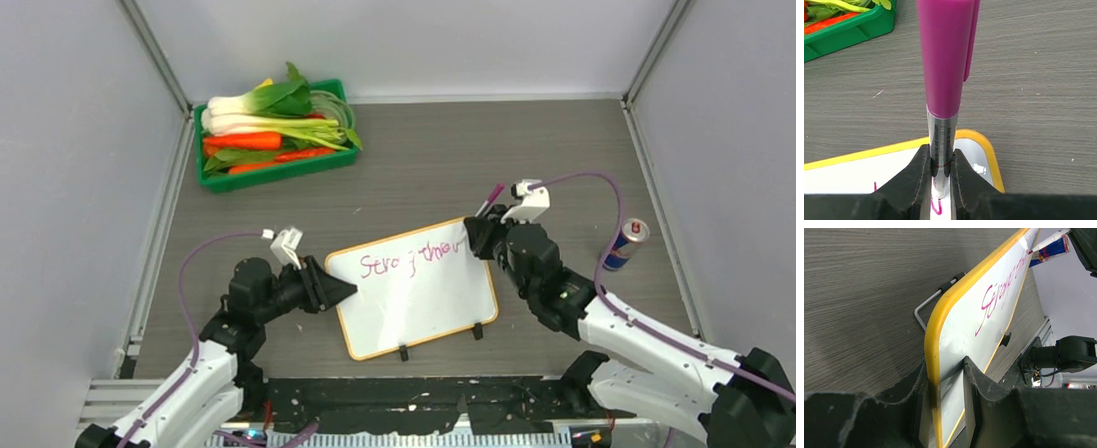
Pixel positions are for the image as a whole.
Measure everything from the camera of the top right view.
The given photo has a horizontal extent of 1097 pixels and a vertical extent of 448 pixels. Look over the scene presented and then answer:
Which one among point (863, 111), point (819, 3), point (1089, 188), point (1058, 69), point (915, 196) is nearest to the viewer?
point (915, 196)

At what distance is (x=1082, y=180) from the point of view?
26.7cm

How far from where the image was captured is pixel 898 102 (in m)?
0.404

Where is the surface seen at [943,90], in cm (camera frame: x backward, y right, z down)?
(-7.0, -0.2, -0.5)

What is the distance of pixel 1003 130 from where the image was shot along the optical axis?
321 mm

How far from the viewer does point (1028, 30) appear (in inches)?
14.50

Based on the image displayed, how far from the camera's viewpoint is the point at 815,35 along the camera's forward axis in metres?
0.460

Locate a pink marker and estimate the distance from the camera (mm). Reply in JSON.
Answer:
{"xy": [943, 65], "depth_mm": 62}

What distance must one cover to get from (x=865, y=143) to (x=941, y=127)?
13.29 inches

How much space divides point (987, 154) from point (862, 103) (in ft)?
1.035

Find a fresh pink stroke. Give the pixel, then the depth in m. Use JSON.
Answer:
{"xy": [936, 208], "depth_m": 0.193}

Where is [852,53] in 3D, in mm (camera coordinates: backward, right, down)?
(-499, -193, -111)

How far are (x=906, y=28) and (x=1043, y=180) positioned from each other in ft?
1.144

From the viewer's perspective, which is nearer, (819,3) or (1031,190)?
(1031,190)

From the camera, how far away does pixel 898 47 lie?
1.499 ft

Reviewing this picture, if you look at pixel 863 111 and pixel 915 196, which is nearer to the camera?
pixel 915 196

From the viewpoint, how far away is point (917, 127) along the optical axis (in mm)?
371

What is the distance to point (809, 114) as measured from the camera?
18.69 inches

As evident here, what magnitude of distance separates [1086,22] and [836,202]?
384mm
